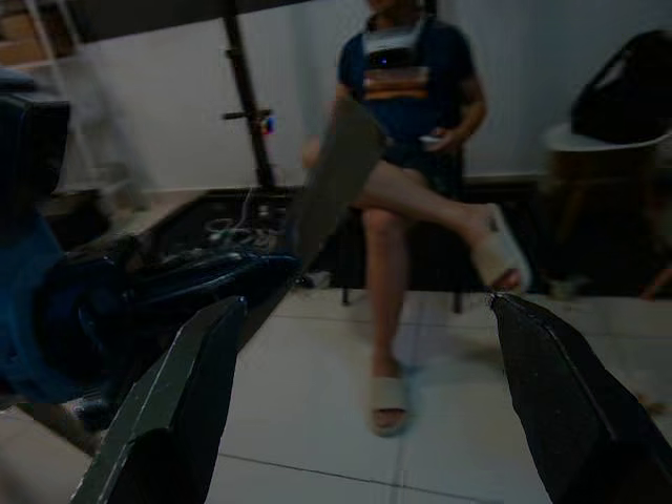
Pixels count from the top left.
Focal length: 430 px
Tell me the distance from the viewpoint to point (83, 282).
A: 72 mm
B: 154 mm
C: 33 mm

B

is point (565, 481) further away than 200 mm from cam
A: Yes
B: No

B

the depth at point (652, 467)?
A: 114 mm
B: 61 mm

B

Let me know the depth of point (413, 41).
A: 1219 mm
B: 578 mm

A

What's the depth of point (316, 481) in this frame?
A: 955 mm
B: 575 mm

A

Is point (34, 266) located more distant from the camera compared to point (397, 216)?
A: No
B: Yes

A

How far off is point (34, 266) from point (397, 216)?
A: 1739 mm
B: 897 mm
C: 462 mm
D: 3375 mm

B

